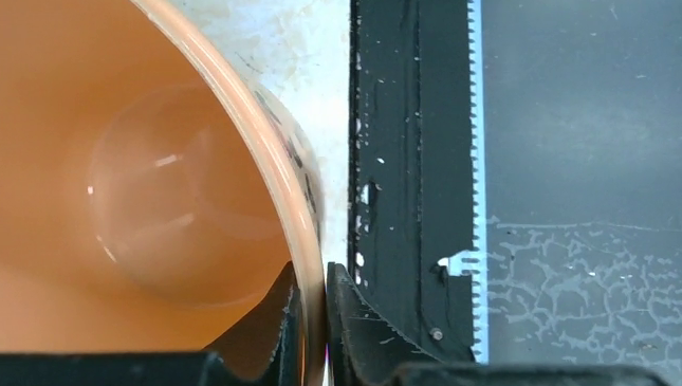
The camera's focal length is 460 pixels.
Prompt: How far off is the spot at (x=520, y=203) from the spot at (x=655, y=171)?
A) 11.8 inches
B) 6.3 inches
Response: B)

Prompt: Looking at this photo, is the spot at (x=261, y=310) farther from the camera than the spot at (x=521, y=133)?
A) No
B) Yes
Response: A)

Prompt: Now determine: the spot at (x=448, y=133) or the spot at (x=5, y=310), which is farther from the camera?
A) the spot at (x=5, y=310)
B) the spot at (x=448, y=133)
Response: B)

